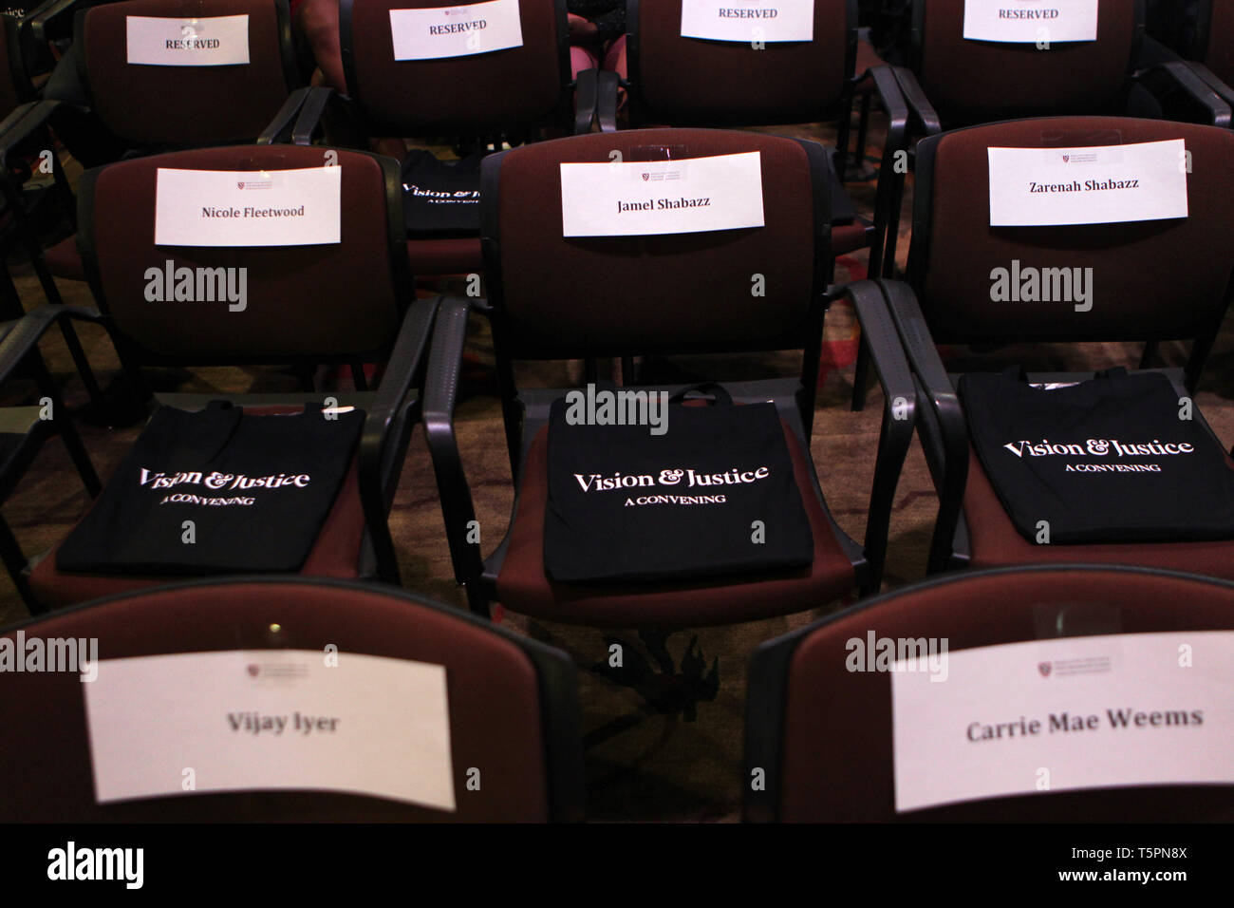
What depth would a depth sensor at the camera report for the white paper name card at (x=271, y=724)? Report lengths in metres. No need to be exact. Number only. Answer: 1.0
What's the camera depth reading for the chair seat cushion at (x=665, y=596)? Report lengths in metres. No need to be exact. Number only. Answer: 1.4
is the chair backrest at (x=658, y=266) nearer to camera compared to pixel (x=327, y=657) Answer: no
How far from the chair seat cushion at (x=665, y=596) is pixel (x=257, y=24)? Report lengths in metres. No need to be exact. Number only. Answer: 1.5
